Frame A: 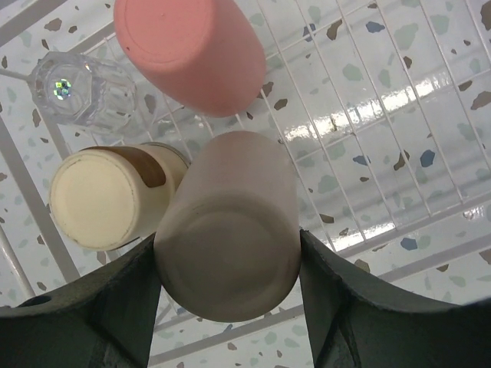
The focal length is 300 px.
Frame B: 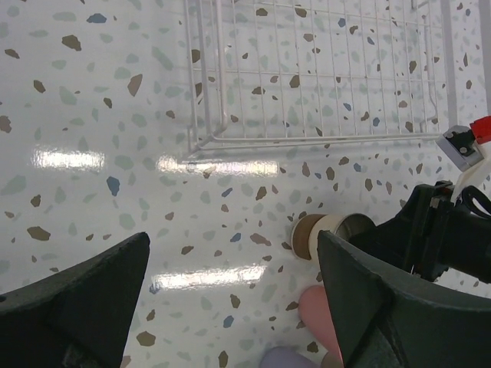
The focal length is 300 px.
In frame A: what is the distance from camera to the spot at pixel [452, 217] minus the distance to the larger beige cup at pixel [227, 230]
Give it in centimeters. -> Around 15.8 centimeters, I think.
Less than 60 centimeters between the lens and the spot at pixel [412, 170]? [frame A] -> Yep
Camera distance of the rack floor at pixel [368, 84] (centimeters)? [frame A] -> That's 27.0 centimeters.
